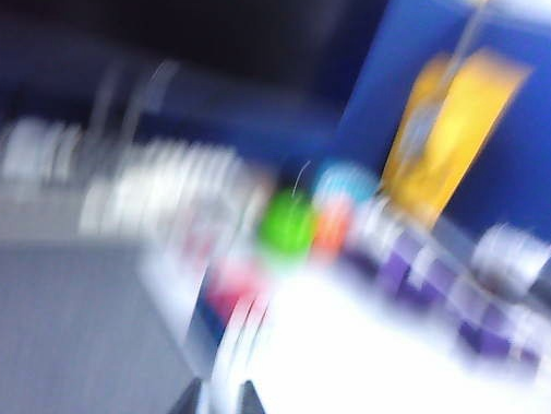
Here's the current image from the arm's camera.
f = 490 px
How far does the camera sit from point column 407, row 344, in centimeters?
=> 60.7
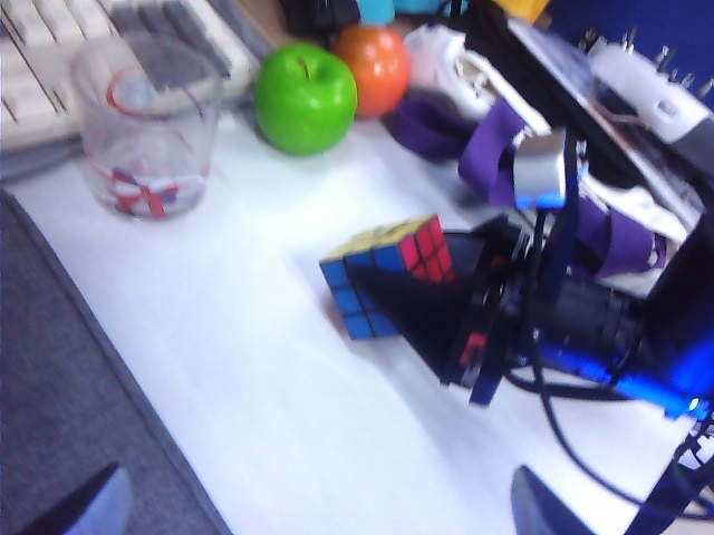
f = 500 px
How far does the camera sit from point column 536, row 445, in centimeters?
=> 33.8
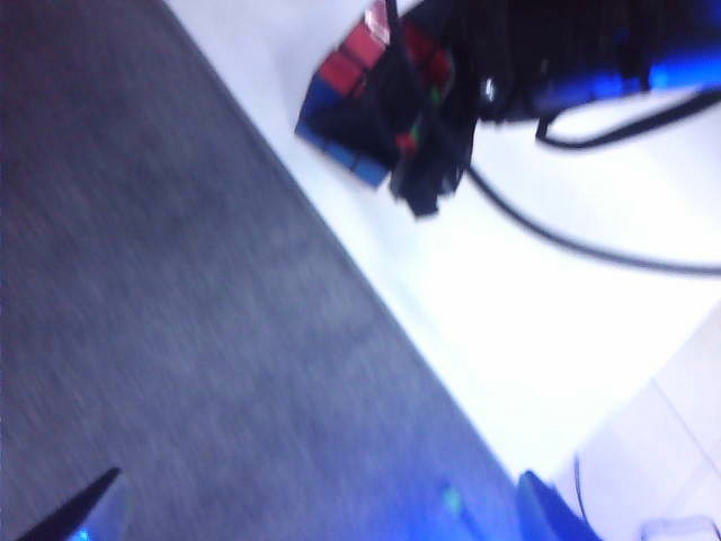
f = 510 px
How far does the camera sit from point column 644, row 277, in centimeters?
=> 35.1
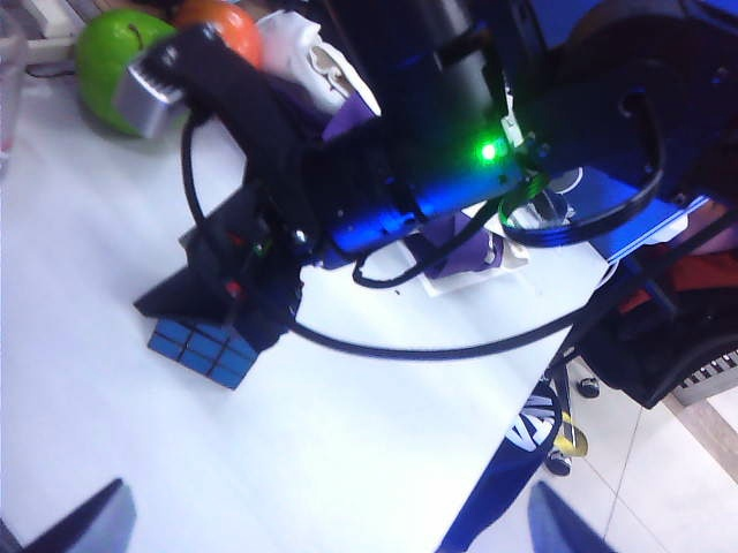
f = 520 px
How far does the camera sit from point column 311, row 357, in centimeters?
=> 36.2
